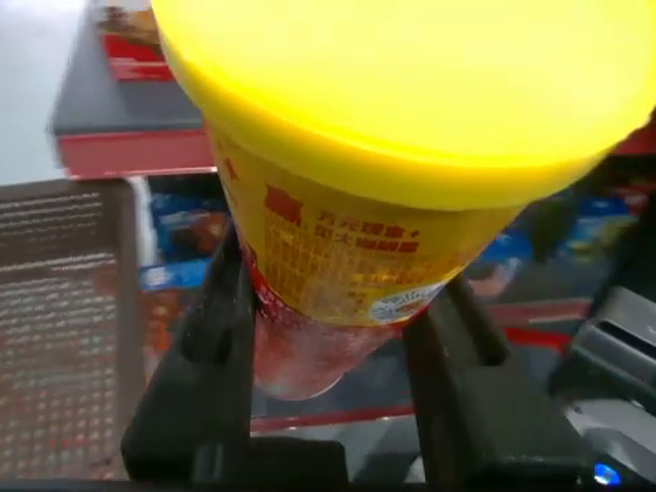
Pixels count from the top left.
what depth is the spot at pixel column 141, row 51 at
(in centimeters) 41.0 centimeters.
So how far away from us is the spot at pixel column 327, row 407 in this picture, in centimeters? 104.6 centimeters.
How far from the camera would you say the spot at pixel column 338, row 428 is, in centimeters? 103.5 centimeters.
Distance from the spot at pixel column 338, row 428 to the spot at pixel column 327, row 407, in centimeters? 5.2 centimeters.
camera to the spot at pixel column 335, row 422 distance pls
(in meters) 1.036 meters.
